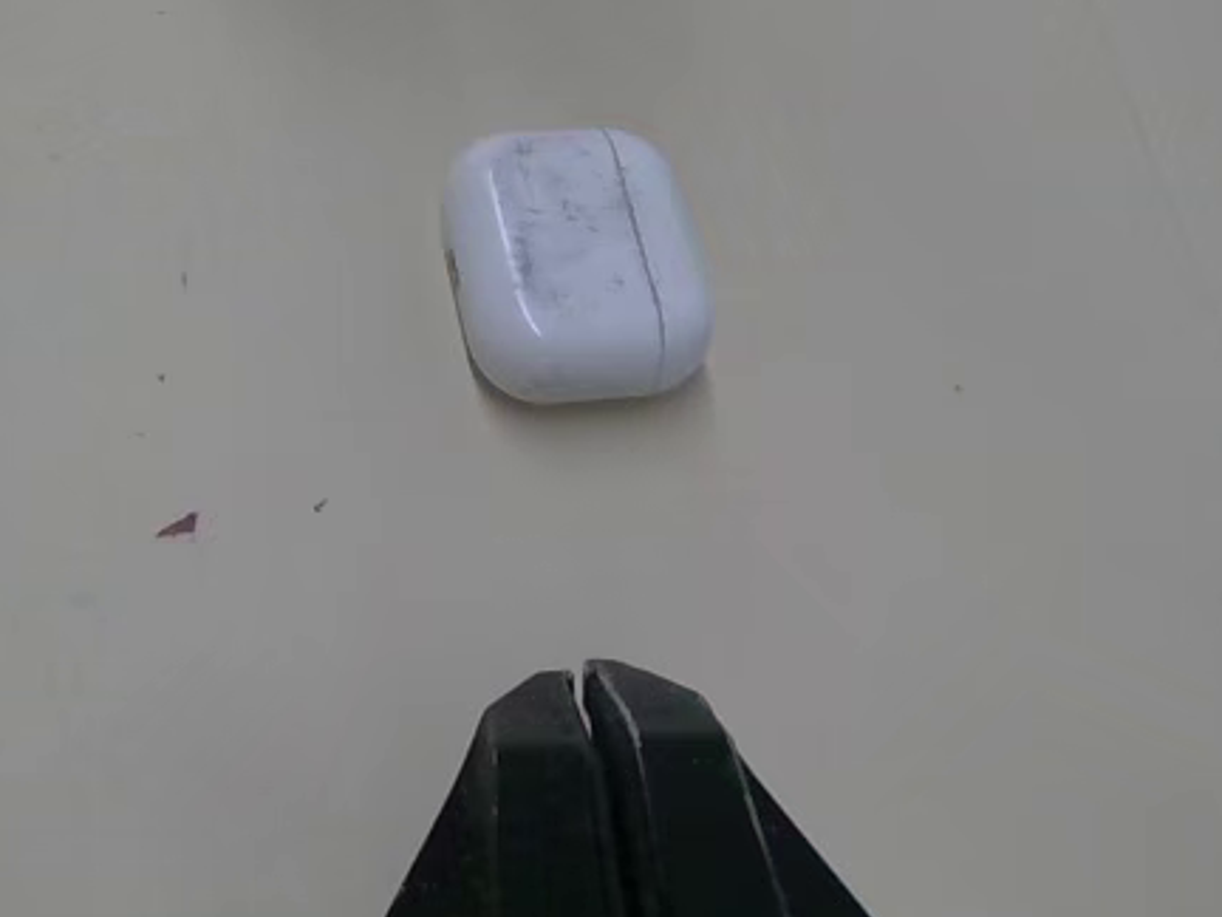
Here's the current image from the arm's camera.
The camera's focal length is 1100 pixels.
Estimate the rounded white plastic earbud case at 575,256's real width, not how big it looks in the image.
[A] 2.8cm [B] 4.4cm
B
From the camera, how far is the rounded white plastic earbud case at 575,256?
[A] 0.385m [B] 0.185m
B
